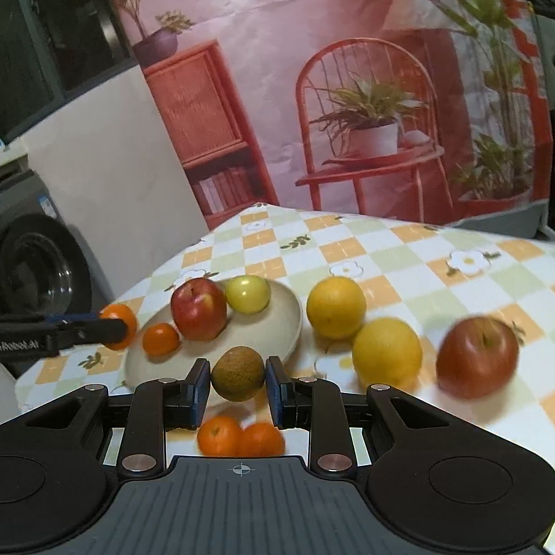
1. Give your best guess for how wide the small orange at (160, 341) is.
0.043 m
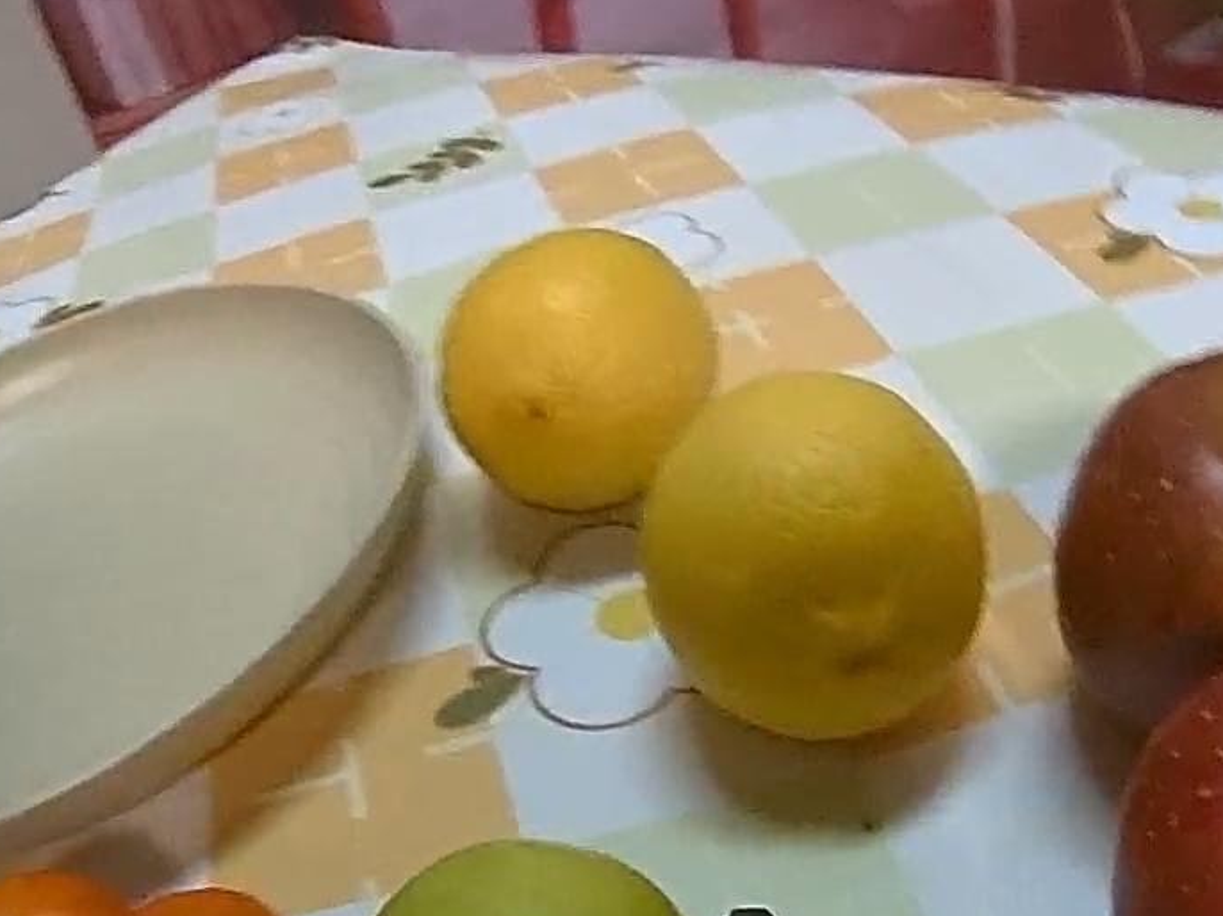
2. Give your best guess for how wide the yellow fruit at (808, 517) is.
0.053 m
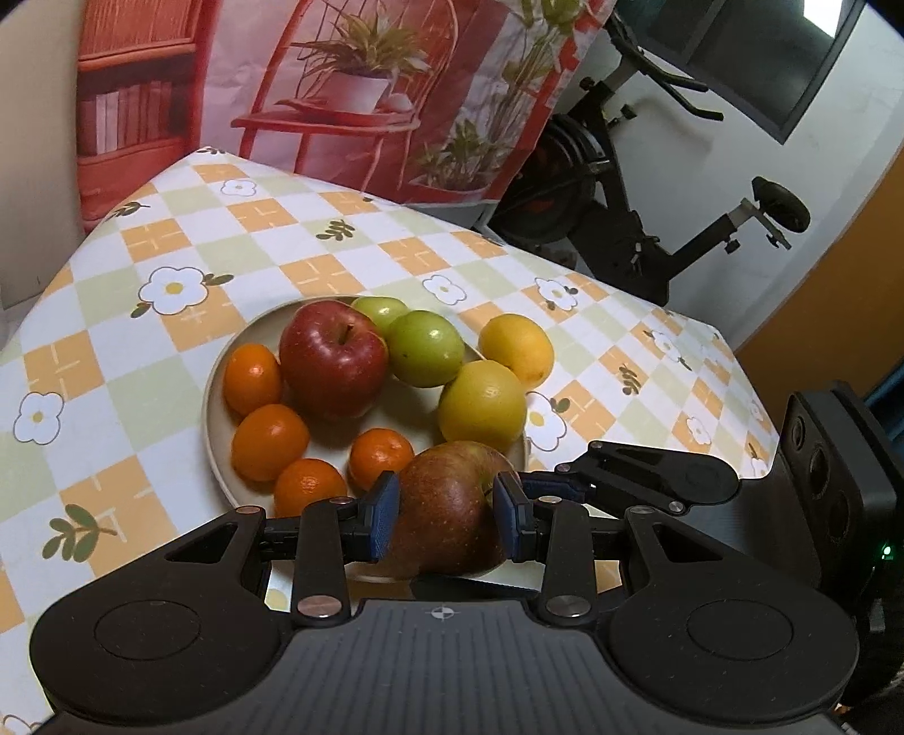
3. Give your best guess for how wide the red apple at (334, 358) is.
0.059 m
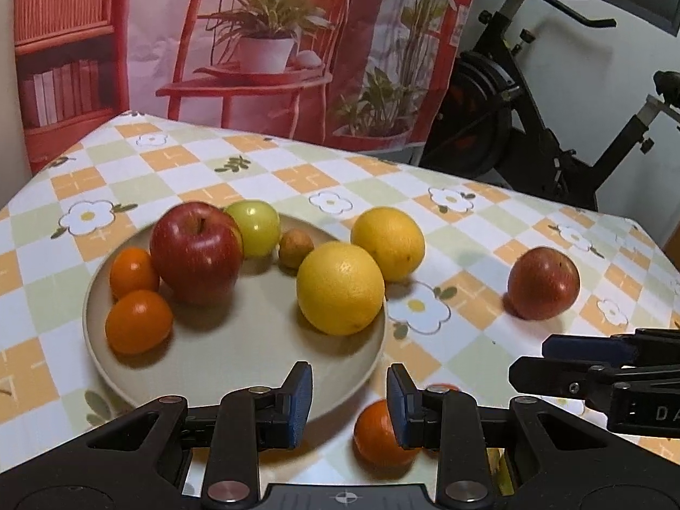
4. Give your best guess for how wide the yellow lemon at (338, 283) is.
0.054 m
